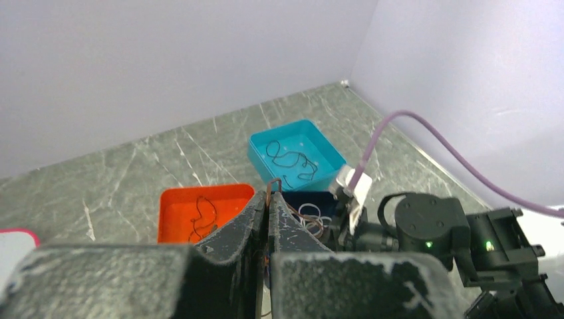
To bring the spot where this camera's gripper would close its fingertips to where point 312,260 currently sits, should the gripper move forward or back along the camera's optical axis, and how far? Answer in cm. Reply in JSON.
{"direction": "back", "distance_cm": 11.6}

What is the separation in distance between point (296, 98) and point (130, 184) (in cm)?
53.9

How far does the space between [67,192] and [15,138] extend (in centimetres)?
13.5

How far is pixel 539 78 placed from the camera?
2.004 ft

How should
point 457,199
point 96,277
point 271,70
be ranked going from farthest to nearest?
1. point 271,70
2. point 457,199
3. point 96,277

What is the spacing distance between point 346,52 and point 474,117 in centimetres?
42.8

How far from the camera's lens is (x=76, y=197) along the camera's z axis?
58.0cm

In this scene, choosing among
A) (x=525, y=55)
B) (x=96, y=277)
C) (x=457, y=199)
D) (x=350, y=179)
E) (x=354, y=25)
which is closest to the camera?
(x=96, y=277)

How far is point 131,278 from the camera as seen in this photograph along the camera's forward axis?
0.105 feet

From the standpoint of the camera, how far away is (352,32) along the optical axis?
2.912 ft

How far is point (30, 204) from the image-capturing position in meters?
0.555

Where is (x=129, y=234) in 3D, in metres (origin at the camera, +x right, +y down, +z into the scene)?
(-0.292, 0.140, 0.547)

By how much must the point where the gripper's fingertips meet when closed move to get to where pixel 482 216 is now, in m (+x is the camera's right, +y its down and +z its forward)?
(0.246, 0.049, 0.189)

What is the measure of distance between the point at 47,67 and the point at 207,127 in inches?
13.84

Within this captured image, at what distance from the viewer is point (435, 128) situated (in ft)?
2.759

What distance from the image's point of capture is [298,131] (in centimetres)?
78.3

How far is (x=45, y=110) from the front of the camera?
54.5 cm

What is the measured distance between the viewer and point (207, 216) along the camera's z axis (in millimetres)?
595

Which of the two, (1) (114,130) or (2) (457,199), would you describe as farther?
(1) (114,130)

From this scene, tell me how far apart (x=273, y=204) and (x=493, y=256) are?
1.033 ft

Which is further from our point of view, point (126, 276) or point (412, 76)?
point (412, 76)

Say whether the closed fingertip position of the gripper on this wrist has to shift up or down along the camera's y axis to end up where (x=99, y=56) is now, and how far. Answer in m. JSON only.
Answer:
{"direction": "up", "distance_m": 0.216}

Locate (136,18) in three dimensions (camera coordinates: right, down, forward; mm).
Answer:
(-268, -266, 527)

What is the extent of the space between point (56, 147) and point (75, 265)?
0.730 meters

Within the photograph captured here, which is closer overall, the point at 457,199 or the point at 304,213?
the point at 457,199

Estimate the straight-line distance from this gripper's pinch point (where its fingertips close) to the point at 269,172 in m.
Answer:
0.487

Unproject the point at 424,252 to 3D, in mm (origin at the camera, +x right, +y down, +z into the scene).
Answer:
(150, 95, 298)
